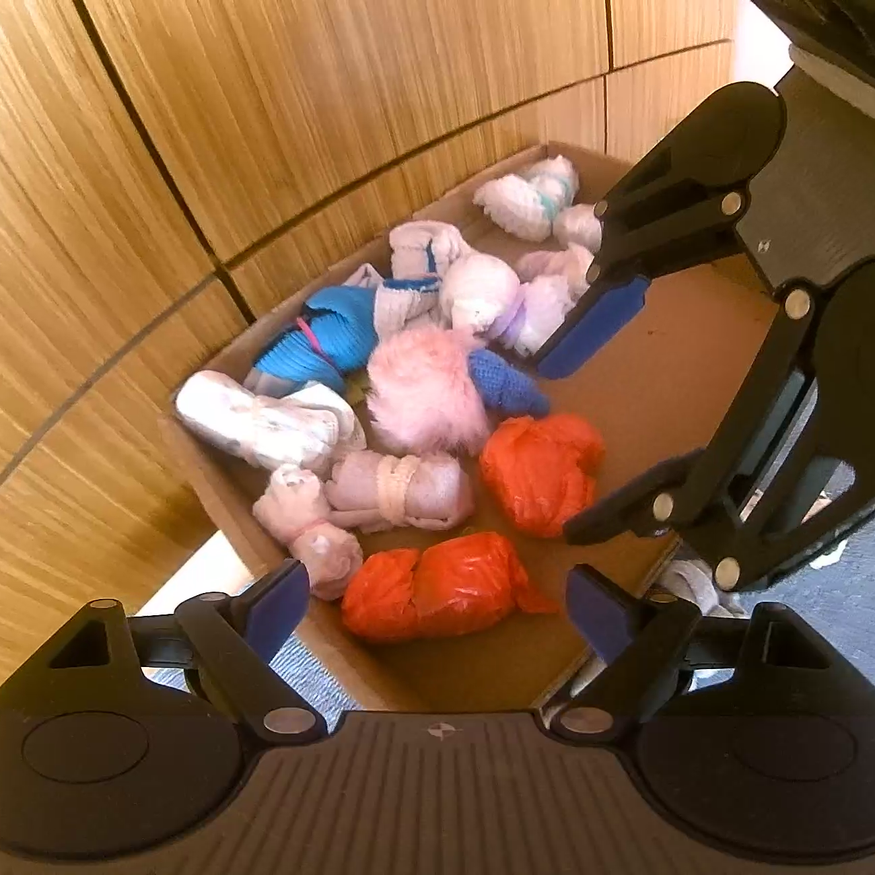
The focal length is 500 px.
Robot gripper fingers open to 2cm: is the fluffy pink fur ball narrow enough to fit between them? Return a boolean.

False

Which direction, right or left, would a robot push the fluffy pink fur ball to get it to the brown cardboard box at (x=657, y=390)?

Right.

